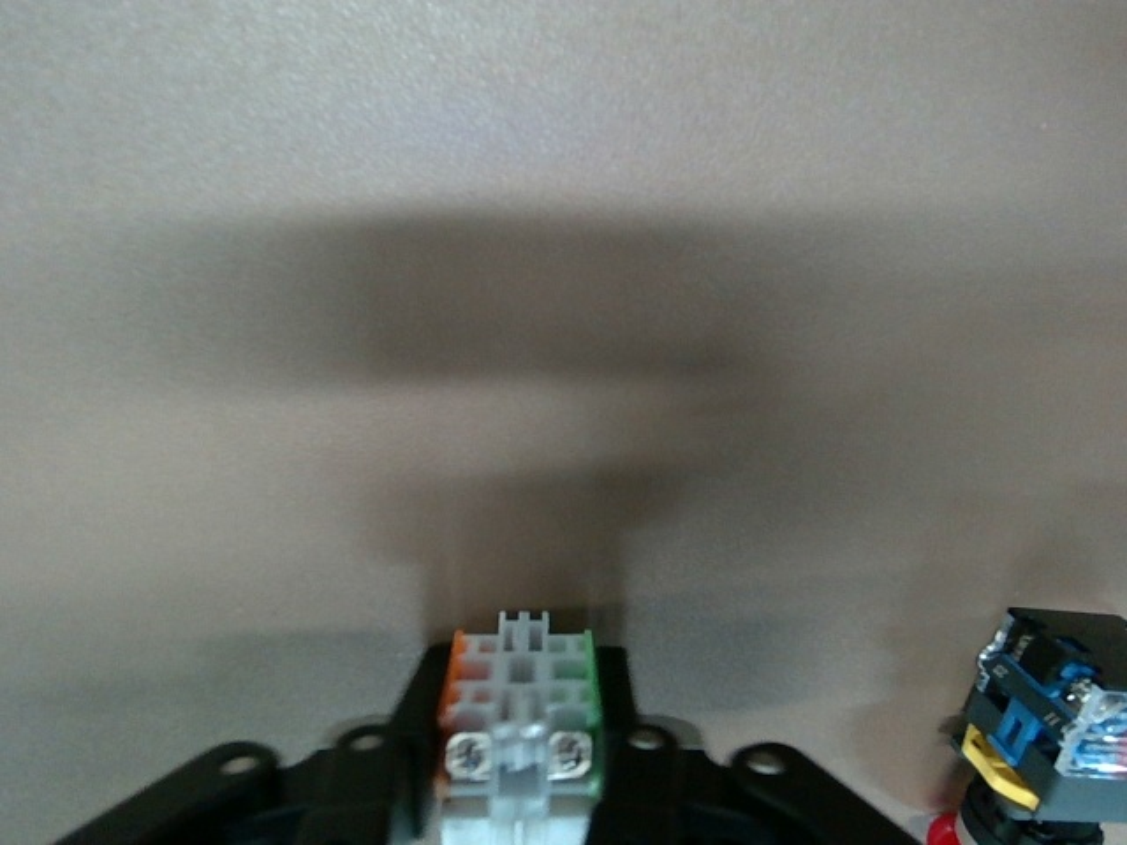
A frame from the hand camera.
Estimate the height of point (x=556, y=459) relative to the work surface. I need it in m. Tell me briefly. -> Its height is 0.000 m.
